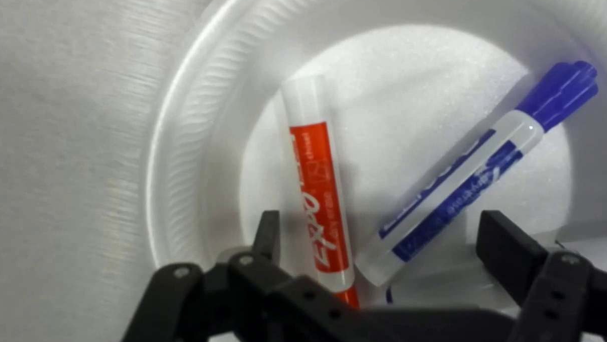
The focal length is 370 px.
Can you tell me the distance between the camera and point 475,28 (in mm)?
152

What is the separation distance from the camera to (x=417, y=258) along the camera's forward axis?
6.88 inches

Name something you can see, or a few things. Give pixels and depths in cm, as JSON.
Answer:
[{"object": "blue-capped marker", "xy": [465, 184], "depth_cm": 14.7}, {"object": "white plate", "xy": [199, 135], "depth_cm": 15.5}]

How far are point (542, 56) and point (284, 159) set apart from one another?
0.382ft

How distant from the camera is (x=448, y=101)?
0.161m

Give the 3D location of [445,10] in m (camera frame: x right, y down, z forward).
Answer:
(0.058, -0.065, 0.150)

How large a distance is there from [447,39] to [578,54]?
0.164 ft

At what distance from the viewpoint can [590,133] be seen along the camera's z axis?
0.159m

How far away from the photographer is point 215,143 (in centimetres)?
16.2

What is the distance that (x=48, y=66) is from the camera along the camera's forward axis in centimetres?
16.1

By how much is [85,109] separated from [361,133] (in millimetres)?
123

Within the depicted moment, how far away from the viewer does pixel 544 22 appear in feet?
0.471

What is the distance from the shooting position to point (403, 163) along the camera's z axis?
0.546 ft

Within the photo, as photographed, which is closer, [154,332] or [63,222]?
[154,332]

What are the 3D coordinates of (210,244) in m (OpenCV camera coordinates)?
(-0.045, 0.035, 0.177)

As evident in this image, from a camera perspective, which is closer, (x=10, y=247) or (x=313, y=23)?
(x=313, y=23)

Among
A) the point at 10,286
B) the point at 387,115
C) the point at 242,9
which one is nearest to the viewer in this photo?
the point at 242,9
